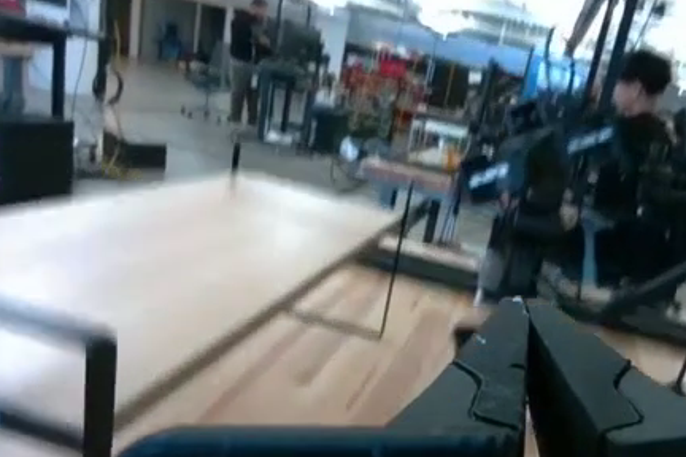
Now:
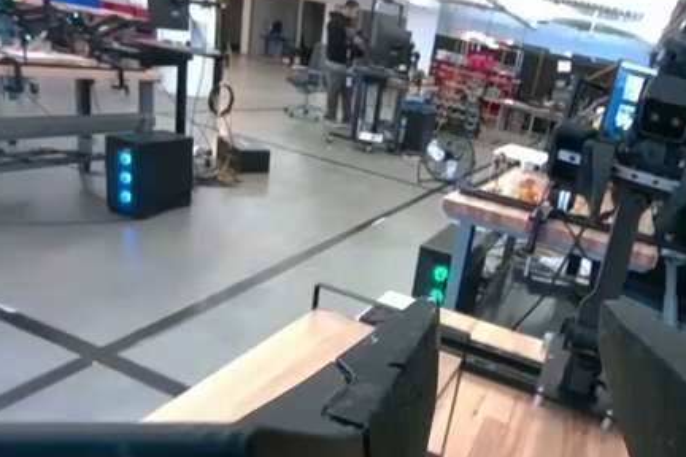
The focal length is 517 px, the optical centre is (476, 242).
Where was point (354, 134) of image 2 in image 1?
[261, 134]
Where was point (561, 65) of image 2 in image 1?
[472, 77]
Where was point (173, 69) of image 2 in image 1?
[48, 46]
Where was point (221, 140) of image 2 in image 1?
[108, 133]
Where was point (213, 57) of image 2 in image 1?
[97, 41]
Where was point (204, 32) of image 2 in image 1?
[85, 11]
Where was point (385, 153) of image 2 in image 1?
[294, 156]
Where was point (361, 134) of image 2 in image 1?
[268, 134]
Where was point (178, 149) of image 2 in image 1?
[55, 134]
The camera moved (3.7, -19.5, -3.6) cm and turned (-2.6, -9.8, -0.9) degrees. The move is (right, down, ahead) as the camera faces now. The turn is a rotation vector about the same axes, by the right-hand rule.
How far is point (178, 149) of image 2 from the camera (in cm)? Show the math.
In image 1: (55, 134)
Lens distortion: small
Without the rotation = (55, 134) rotated by (2.6, 9.8, 0.9) degrees = (184, 117)
Shift in y = 117 - 149 = -32 px
Pixels from centre = 117 - 242 = -125 px
Depth = (focal length * move down - pixels from centre * move ahead) / shift = (517 * (-19.5) - (-125) * (-3.6)) / (-32) = (-10081.5 - 450) / (-32) = -10531.5 / (-32) = 329.1 cm
